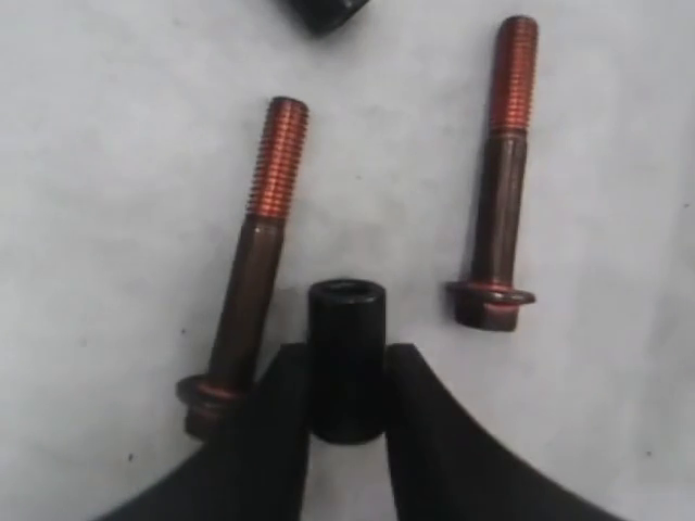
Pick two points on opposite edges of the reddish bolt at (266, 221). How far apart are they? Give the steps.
Actual size ≈ 7.5 cm
Edges: (198, 438), (304, 105)
Size in the image = √((304 − 198)² + (438 − 105)²) = 349 px
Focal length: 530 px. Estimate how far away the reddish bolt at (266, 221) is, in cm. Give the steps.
Depth = focal length × actual size / size in the image = 530 × 7.5 / 349 = 11.4 cm
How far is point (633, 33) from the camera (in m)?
0.142
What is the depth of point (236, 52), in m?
0.119
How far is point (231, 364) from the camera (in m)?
0.114
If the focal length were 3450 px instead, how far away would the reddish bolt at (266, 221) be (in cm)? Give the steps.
Depth = focal length × actual size / size in the image = 3450 × 7.5 / 349 = 74.1 cm
